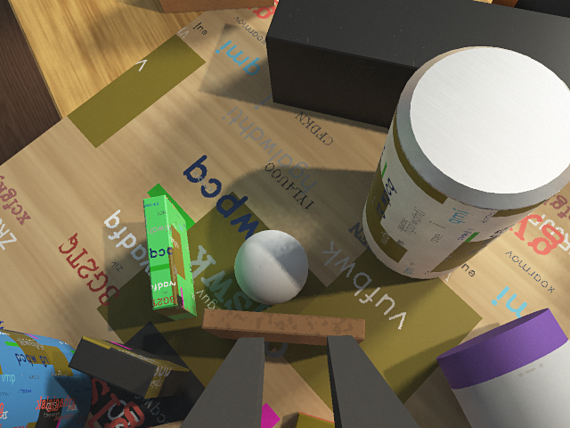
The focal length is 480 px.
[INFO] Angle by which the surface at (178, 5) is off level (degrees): 90°
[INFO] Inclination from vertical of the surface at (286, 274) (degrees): 54°
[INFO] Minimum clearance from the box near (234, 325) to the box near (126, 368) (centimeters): 2 centimeters
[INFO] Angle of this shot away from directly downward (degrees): 20°
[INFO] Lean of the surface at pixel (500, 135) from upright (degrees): 90°
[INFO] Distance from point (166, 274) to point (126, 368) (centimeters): 5 centimeters
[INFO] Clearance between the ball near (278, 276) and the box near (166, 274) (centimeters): 3 centimeters
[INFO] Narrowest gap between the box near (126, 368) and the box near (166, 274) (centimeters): 2 centimeters
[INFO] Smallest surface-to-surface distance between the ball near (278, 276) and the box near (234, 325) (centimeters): 1 centimeter
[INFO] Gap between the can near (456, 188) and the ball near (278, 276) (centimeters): 4 centimeters
